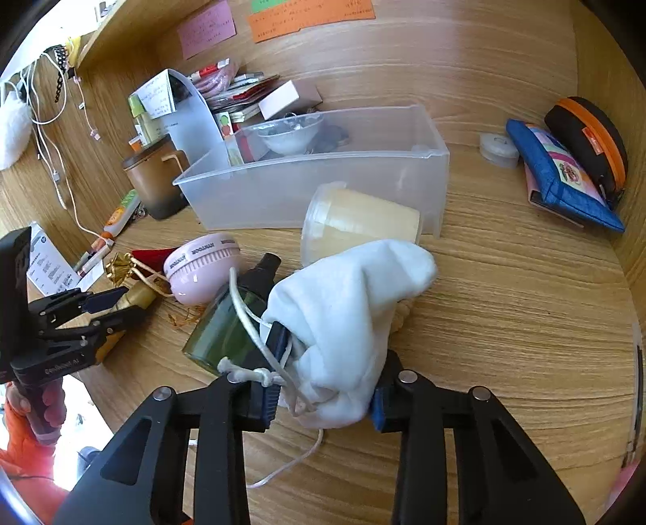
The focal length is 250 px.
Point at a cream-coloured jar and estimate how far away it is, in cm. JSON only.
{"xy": [355, 226], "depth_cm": 13.7}
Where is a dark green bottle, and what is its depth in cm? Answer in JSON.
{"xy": [226, 331], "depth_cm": 13.1}
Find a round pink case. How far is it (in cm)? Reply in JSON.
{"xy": [202, 267], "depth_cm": 14.7}
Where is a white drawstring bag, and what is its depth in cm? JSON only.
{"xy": [347, 323], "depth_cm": 7.7}
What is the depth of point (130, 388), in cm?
14.6
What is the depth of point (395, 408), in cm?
6.6
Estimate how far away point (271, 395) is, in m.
0.072
